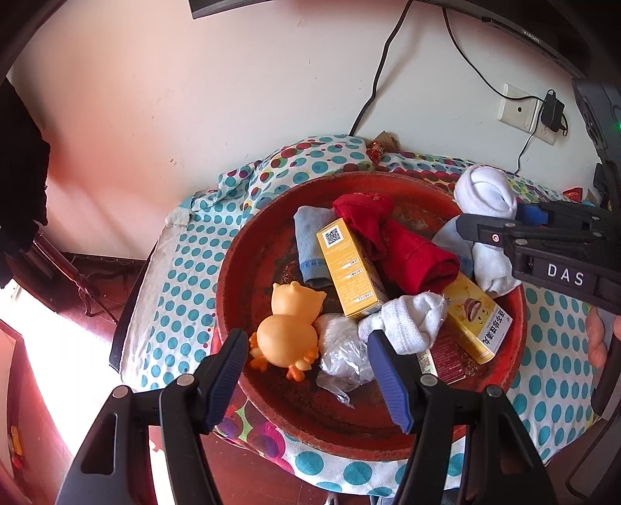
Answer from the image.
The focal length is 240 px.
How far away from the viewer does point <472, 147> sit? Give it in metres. 0.347
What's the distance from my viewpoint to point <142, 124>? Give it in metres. 0.403
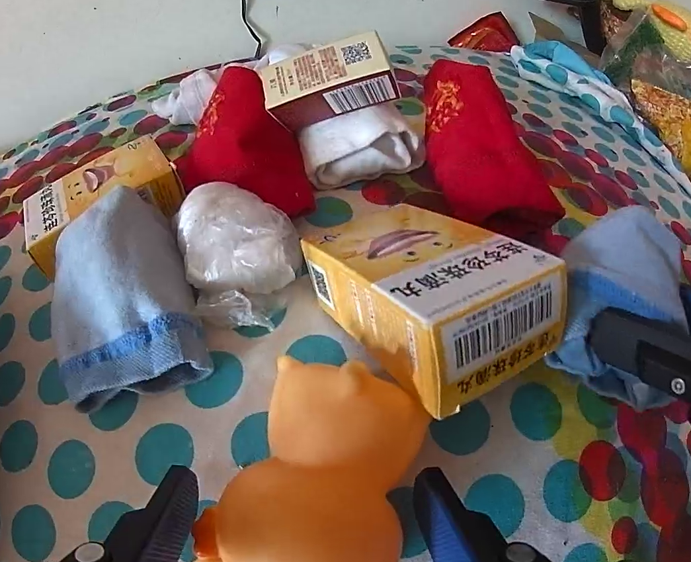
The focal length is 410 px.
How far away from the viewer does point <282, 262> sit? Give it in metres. 0.150
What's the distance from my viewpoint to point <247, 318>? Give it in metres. 0.154
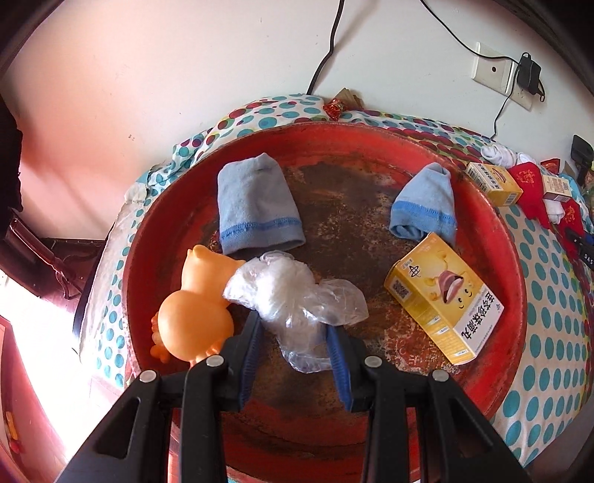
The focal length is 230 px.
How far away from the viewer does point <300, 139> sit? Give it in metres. 0.239
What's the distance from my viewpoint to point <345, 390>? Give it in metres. 0.067
